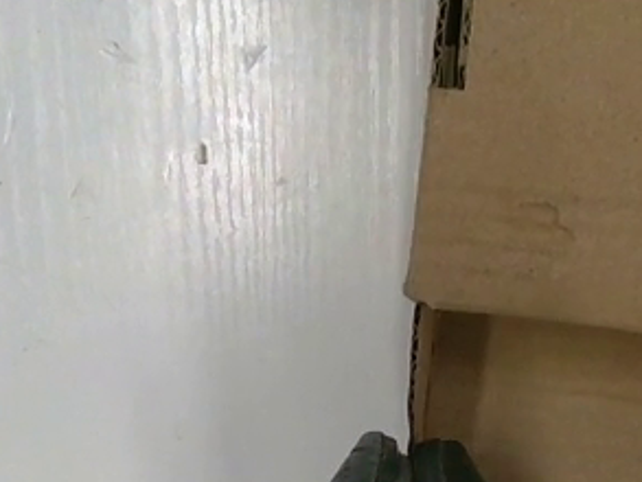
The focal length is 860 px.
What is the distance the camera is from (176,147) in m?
0.19

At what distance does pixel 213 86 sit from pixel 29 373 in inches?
2.96

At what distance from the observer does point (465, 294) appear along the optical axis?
0.415 ft

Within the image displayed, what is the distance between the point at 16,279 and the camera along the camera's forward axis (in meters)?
0.20

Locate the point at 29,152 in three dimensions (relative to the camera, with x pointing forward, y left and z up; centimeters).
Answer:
(19.3, 6.1, 1.8)

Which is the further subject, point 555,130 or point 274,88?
point 274,88

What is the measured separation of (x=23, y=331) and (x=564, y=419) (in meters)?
0.12

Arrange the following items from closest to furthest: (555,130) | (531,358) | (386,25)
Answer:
(555,130)
(531,358)
(386,25)

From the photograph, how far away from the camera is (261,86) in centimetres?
18.3

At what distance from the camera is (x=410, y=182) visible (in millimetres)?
179

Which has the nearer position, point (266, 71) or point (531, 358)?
point (531, 358)

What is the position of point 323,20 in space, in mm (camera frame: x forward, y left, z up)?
(180, -1, 44)

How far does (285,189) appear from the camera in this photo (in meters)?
0.18

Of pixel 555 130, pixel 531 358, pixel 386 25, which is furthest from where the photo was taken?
pixel 386 25

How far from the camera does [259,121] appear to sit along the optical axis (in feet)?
0.60

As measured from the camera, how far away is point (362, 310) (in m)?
0.18

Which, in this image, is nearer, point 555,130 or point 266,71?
point 555,130

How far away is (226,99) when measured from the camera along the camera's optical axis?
0.18 metres

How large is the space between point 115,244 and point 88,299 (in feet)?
0.04

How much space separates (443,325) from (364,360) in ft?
0.10

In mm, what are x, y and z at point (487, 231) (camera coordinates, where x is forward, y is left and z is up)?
(125, -24, 1)

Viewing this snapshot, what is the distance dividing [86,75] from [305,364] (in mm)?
75

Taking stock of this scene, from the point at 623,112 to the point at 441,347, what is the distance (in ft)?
0.18
